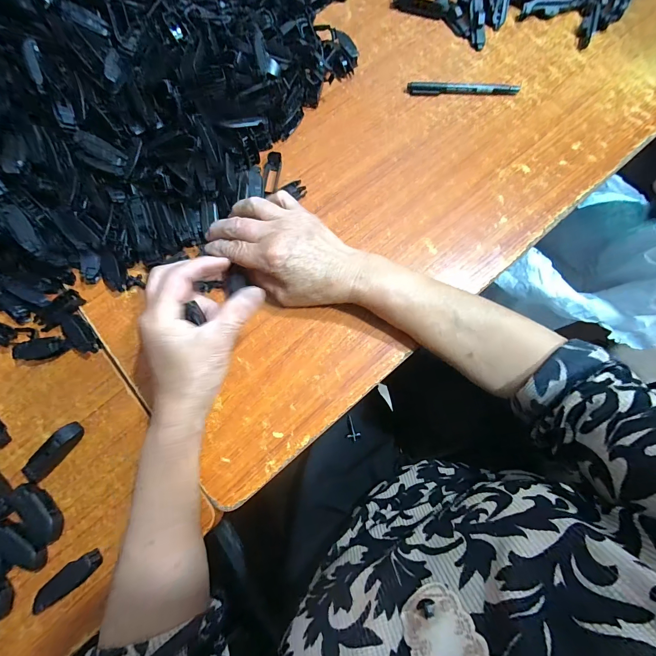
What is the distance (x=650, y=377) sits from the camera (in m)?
0.820

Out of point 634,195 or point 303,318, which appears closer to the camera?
point 303,318

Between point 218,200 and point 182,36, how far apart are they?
16.8cm

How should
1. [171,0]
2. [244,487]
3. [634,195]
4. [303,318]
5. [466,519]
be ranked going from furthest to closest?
[634,195] → [171,0] → [303,318] → [244,487] → [466,519]

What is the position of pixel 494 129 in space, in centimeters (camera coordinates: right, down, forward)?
(20.4, -24.5, 40.3)

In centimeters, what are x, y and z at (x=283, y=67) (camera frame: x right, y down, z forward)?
(-5.1, -30.1, 37.8)

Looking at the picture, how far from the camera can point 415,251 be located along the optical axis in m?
0.361

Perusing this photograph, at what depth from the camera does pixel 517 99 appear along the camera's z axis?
414mm

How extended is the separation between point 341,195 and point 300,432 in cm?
26.5

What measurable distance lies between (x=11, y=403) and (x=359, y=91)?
0.527 meters

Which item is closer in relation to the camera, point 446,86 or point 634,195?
point 446,86

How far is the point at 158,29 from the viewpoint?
1.205 ft

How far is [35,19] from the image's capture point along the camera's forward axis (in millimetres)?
327

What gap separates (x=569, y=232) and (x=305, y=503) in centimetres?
67.1

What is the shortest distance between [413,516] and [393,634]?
0.339 ft

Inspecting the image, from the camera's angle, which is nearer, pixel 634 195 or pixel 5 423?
pixel 5 423

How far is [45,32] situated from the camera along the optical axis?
328mm

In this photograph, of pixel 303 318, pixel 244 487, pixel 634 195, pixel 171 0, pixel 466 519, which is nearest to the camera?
pixel 466 519

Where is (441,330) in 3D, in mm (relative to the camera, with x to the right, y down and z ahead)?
(103, 2, 299)

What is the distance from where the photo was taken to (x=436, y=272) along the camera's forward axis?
352mm

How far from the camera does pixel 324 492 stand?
0.368 metres

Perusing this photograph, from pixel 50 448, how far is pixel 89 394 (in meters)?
0.054

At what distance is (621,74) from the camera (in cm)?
42.6
